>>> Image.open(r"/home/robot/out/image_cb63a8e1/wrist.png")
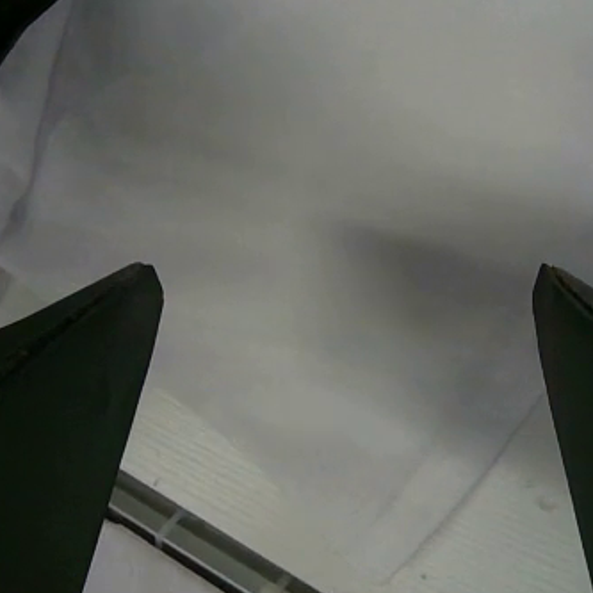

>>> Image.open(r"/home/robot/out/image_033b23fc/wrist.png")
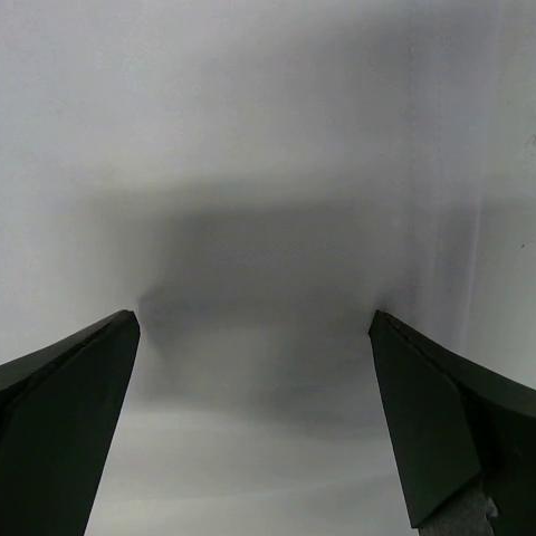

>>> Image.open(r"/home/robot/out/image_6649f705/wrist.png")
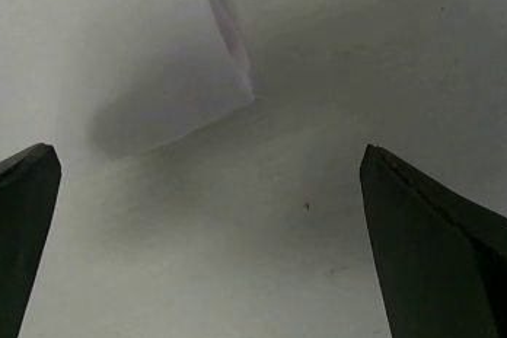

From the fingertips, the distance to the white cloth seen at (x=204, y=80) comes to 28 millimetres.
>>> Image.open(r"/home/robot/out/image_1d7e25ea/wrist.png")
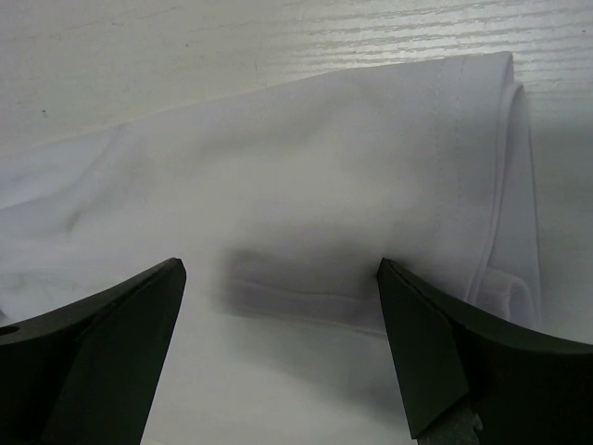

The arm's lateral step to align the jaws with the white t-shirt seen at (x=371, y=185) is 36 millimetres to the right.
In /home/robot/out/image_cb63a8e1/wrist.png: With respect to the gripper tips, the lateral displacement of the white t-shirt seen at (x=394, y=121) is 11 millimetres to the right.
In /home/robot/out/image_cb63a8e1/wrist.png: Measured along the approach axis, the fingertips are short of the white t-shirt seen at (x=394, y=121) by 61 millimetres.
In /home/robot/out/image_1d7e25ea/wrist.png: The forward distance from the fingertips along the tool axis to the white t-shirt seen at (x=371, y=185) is 23 millimetres.
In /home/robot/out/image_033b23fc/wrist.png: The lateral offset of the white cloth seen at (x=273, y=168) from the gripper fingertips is 6 millimetres to the right.
